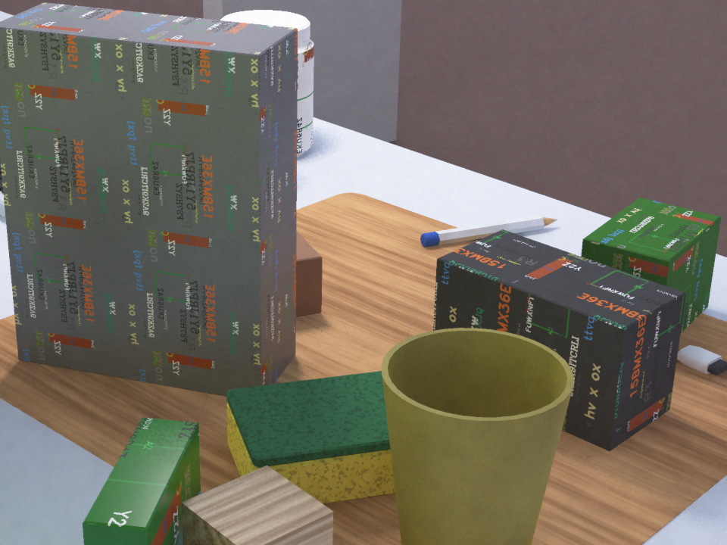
1. Find the distance between pixel [457, 471] and the box @ [148, 487].
13.4 centimetres.
2. Looking at this photo, what's the depth of the cup @ [472, 456]?
58.2 centimetres.
3. From the camera, how far is the plug @ [702, 360]?
81.9 centimetres.
4. Range to pixel [510, 21]?
452.7 centimetres.
5. How much depth separates the box @ [148, 487] from pixel [528, 156]?
271.2 centimetres.
6. Compared with pixel [598, 73], is pixel [457, 471] closer to the camera?
Yes.
7. From the camera, how far is pixel [726, 455]?
73.7 centimetres.
